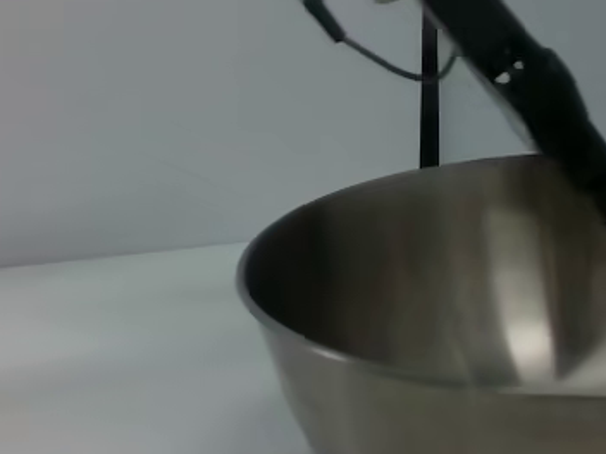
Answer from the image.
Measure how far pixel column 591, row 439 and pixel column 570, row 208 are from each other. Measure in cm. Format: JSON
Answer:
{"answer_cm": 20.0}
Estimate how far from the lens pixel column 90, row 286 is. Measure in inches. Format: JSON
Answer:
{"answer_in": 29.8}
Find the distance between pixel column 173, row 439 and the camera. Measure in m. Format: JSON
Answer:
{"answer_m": 0.468}
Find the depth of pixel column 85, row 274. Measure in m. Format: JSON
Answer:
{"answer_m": 0.802}
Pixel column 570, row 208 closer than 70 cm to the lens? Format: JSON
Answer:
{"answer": true}
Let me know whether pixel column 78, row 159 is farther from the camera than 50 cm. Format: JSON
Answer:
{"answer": true}
